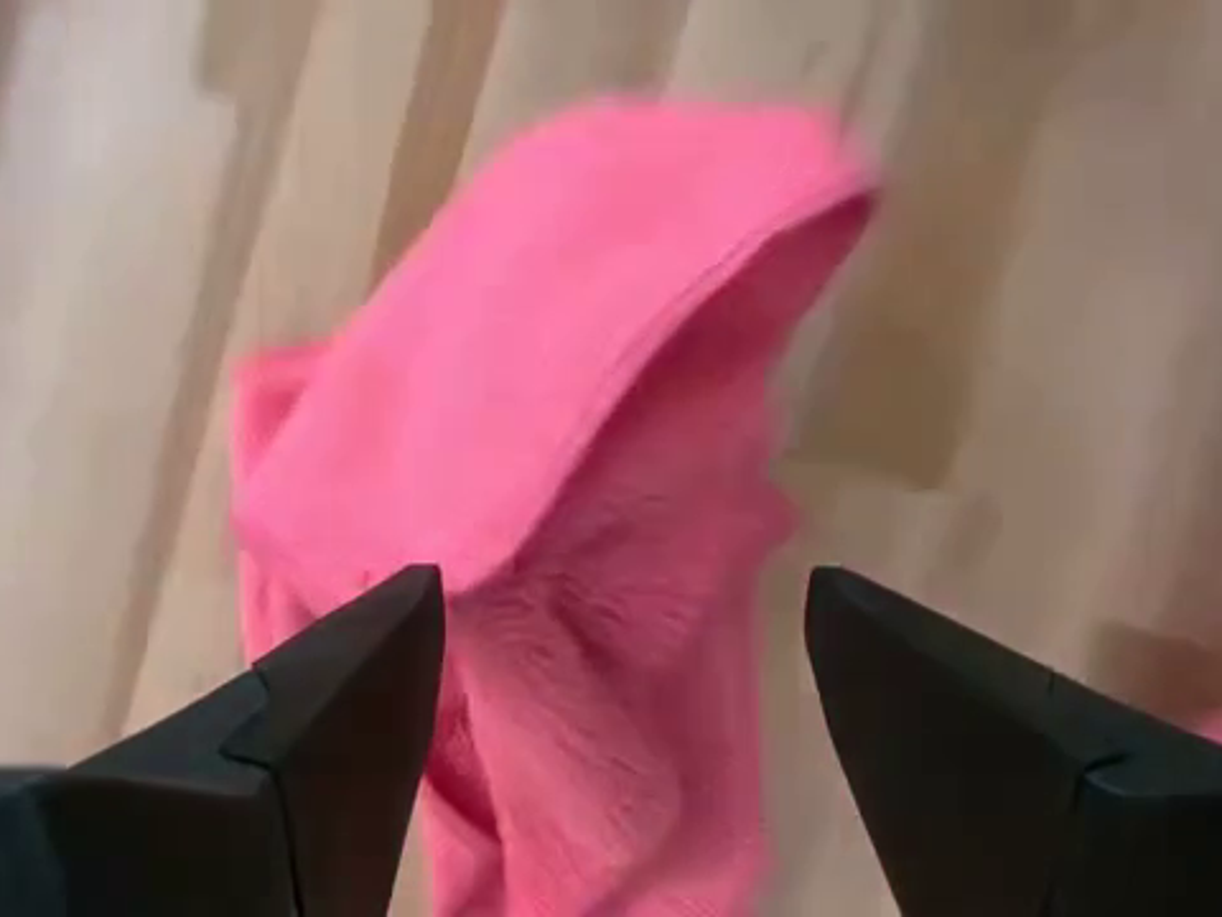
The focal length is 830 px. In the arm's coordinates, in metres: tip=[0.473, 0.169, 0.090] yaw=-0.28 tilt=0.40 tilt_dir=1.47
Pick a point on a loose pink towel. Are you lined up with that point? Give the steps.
Loose pink towel: at (556, 436)
Spot straight below the gripper: (634, 585)
Gap right in the image ≈ -0.012 m
Gap up in the image ≈ 0.024 m
Image right, in the arm's axes = (cos(yaw), sin(yaw)) = (cos(-0.28), sin(-0.28)) = (0.961, -0.276)
Image up, in the arm's axes = (-sin(yaw), cos(yaw)) = (0.276, 0.961)
Move = gap right × image right + gap up × image up = -0.012 × (0.961, -0.276) + 0.024 × (0.276, 0.961) = (-0.005, 0.026) m
Goal = tip + move = (0.473, 0.169) + (-0.005, 0.026) = (0.468, 0.195) m
Length of the move = √((-0.005)² + 0.026²) = 0.026 m
Lined up (within 0.02 m)? 0.026 ≥ 0.02, so no
